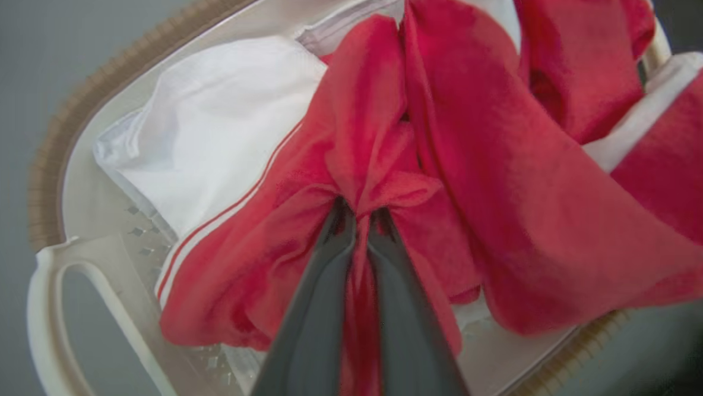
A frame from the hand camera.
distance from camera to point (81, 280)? 0.131 m.
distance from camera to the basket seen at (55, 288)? 0.118 m.
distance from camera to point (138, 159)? 0.155 m.
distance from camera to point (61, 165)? 0.129 m.
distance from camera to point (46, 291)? 0.114 m.
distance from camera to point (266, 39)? 0.161 m.
